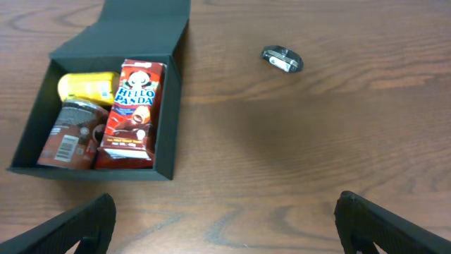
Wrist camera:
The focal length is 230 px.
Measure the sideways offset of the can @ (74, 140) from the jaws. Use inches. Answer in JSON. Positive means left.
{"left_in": 8.4}
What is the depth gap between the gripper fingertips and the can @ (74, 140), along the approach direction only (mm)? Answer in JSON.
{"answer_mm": 211}
